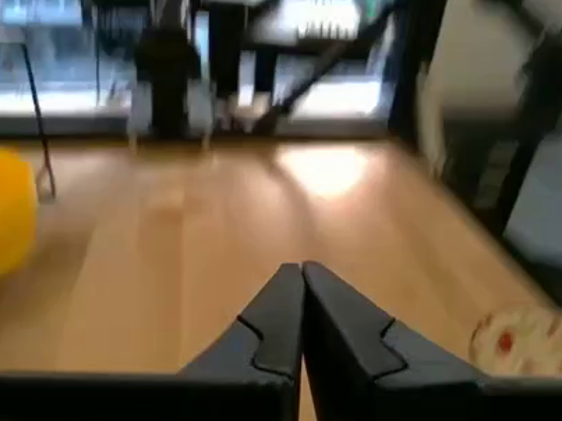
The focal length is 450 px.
| depth of pixel column 91, row 209 | 50.4 centimeters. |
| distance between pixel column 91, row 209 and pixel column 103, row 236 | 5.8 centimeters. |
| camera depth of pixel column 128, row 225 | 48.7 centimeters. |
| farther of pixel column 103, row 236 and pixel column 434, row 2 | Pixel column 434, row 2. |
